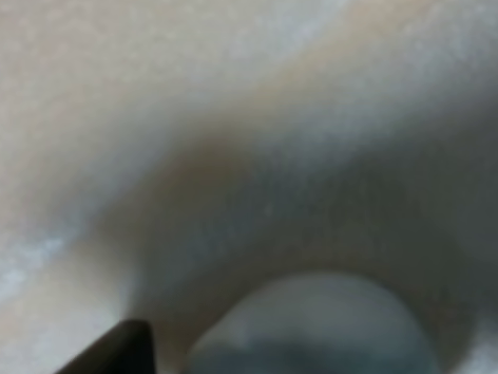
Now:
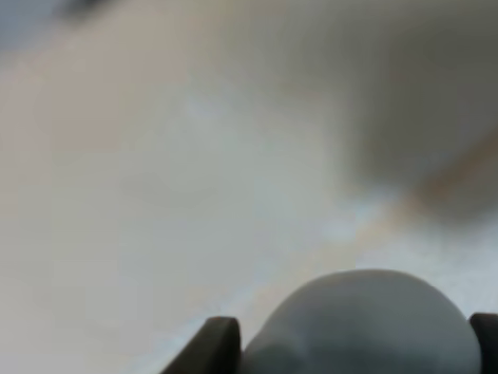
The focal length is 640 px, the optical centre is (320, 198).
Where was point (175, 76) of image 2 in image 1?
out of view
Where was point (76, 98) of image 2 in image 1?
out of view
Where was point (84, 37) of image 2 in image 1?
out of view
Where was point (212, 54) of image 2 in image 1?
out of view
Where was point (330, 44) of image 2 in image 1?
out of view
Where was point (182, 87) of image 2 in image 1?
out of view
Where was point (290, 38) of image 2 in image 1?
out of view
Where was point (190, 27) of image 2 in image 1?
out of view
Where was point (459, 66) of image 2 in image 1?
out of view
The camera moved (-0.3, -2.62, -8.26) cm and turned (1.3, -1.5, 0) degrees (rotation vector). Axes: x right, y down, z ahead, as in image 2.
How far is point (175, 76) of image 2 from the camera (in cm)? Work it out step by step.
Match in image 1: out of view, so can't triangulate
Depth by eye ≈ 16.0 cm
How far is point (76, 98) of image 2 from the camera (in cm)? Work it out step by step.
Match in image 1: out of view, so can't triangulate
Depth by eye ≈ 16.6 cm
